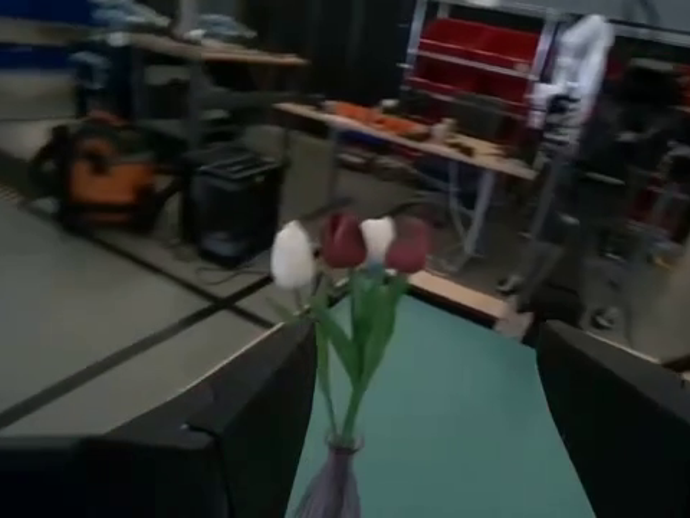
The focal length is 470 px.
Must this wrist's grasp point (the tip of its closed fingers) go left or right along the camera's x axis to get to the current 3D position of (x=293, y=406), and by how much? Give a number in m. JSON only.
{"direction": "left", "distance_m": 0.030}

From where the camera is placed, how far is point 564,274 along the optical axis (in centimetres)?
74.4

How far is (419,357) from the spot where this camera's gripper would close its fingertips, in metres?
0.68

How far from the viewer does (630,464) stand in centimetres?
6.8

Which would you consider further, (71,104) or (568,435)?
(71,104)

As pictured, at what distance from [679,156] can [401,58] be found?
421.6 cm

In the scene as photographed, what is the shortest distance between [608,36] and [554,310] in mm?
2088

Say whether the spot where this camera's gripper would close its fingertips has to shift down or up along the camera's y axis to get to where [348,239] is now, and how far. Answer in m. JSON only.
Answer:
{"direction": "up", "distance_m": 0.035}

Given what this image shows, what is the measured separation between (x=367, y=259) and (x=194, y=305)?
6.766 feet

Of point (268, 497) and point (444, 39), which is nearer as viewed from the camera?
point (268, 497)

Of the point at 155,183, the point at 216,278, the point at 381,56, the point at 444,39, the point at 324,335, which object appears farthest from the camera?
the point at 381,56

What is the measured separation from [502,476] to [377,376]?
0.23m

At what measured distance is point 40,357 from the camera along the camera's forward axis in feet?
6.11

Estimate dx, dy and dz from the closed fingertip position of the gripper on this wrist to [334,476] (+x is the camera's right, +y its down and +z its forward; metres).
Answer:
(-0.029, 0.175, 0.309)

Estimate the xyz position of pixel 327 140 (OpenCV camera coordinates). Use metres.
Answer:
(-0.193, -1.372, 5.445)

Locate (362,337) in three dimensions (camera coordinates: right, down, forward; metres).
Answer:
(0.016, 0.066, 0.393)

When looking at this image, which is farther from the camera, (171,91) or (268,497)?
(171,91)

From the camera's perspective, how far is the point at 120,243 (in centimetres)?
274.4

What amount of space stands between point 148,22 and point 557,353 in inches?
171.74

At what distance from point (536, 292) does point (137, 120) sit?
3.72 metres

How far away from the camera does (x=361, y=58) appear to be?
4471 millimetres

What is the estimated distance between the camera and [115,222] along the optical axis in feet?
9.39

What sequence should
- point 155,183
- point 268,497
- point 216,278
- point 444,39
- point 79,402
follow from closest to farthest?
point 268,497 < point 79,402 < point 216,278 < point 155,183 < point 444,39

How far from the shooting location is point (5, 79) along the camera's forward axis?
13.494ft

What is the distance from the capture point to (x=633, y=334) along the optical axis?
8.449ft

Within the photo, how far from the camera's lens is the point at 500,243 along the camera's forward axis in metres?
3.49

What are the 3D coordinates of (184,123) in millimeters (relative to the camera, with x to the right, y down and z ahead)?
(-1232, -1055, 3743)
